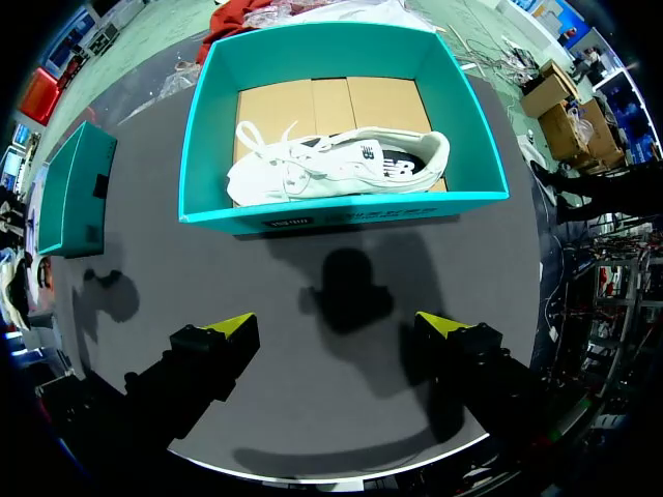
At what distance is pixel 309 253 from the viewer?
321 millimetres

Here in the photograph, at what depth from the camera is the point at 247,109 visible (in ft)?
1.08

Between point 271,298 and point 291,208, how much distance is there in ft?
0.60

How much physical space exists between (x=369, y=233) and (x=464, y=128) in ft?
0.71

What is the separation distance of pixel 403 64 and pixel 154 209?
0.55 metres

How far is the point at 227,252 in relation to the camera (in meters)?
0.32

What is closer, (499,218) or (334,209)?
(334,209)

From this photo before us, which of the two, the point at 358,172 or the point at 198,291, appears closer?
the point at 358,172

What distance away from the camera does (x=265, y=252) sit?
12.54 inches

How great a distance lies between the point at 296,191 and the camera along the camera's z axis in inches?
9.72

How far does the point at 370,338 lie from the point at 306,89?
0.44 metres

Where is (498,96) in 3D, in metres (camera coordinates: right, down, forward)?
(0.437, -0.381, 0.374)

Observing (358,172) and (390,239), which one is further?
(390,239)

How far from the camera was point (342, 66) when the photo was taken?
312mm

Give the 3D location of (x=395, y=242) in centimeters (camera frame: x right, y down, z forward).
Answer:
(9.0, 0.6, 32.8)

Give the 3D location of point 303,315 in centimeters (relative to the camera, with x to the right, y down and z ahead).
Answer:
(-5.0, 11.5, 31.4)

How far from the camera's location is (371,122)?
1.103 feet

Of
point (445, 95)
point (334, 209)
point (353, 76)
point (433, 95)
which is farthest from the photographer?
point (353, 76)

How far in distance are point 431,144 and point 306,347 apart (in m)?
0.34

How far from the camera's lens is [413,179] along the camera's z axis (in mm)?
235

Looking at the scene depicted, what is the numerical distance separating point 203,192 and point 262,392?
1.101 ft

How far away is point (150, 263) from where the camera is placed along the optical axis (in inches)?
12.04

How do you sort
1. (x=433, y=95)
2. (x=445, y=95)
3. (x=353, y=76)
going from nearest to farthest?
(x=445, y=95), (x=433, y=95), (x=353, y=76)
